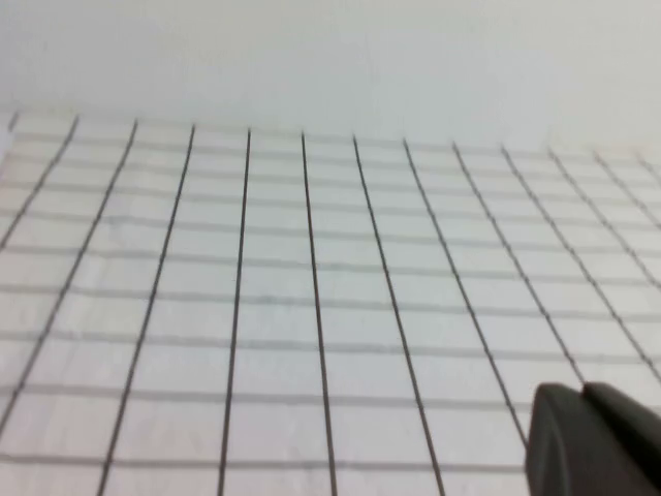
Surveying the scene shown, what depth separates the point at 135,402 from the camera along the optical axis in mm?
301

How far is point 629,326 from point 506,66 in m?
0.271

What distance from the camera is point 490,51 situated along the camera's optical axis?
557 millimetres

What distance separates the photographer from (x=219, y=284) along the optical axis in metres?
0.385

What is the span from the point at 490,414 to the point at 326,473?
9.7 cm

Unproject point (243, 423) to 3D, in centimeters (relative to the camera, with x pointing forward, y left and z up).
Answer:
(29.9, 4.1, -7.7)

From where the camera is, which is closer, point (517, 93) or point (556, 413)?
point (556, 413)

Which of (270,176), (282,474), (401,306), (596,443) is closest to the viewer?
(596,443)

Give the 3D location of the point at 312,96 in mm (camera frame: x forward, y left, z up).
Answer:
(563, 15, 148)

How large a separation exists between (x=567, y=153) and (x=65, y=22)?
1.552 ft

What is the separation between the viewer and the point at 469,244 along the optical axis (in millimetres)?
464

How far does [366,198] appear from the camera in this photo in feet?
1.642

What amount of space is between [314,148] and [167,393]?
312mm

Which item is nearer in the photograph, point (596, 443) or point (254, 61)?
point (596, 443)

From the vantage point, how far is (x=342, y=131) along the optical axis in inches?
23.14

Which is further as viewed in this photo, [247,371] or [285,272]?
[285,272]

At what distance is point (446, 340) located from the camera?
37.0cm

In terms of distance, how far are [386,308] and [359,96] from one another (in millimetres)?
254

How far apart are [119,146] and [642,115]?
489 millimetres

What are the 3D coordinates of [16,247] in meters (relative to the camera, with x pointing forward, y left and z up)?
(0.387, 0.192, 0.009)

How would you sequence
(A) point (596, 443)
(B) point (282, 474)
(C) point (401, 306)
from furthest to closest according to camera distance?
(C) point (401, 306) > (B) point (282, 474) > (A) point (596, 443)

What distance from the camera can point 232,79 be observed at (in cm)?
54.5

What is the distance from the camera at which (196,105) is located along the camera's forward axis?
21.90 inches
